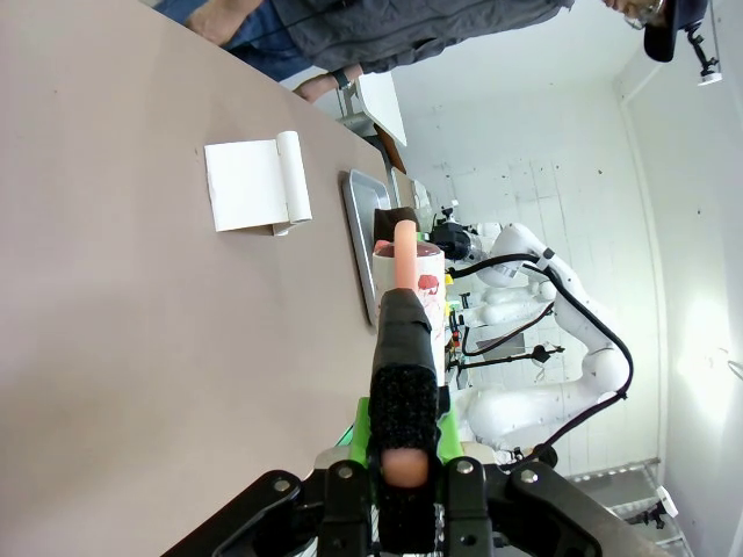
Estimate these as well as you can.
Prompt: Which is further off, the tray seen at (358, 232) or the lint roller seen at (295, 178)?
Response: Farther: the tray

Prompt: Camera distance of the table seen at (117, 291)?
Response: Close to 30.4 centimetres.

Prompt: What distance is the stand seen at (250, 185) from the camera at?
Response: Close to 46.1 centimetres.

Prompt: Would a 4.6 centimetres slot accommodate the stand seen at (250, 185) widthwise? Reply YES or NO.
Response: NO.

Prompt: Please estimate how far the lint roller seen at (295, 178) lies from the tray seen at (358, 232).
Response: About 38.2 centimetres.

